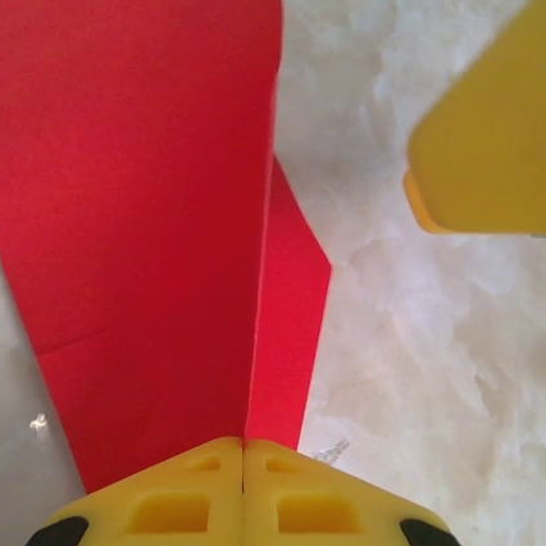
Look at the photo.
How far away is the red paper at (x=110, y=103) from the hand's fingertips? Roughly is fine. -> Around 11 cm.
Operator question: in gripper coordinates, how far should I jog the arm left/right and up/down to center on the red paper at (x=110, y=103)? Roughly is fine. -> Left: 4 cm, up: 5 cm.
